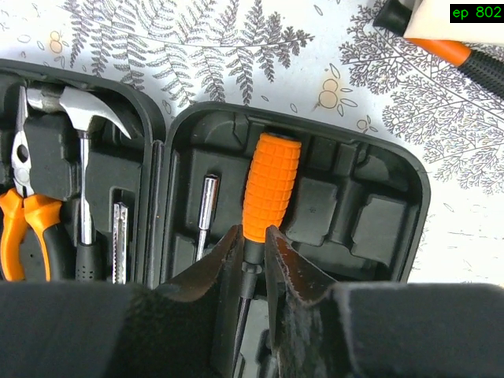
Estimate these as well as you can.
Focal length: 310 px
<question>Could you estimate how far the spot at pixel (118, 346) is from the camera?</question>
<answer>3.0 cm</answer>
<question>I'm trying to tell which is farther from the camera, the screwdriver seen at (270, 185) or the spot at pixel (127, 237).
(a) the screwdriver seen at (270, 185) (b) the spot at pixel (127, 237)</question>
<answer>b</answer>
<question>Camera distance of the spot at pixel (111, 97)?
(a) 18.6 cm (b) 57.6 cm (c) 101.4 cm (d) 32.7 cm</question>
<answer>a</answer>
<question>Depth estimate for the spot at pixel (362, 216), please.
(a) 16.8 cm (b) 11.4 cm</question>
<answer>a</answer>
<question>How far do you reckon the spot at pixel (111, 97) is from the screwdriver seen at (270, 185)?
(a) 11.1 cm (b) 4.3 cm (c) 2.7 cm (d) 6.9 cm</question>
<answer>a</answer>
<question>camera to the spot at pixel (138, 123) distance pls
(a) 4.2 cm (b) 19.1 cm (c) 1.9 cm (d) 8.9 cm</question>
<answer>b</answer>
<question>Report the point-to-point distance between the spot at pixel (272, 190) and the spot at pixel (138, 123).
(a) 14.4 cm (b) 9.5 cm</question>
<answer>b</answer>
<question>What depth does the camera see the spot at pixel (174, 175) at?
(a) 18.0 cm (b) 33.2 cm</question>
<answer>a</answer>
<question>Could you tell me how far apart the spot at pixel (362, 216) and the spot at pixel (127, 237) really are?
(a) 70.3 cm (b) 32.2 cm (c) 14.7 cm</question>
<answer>c</answer>
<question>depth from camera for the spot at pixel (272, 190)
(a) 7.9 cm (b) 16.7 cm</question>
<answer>b</answer>
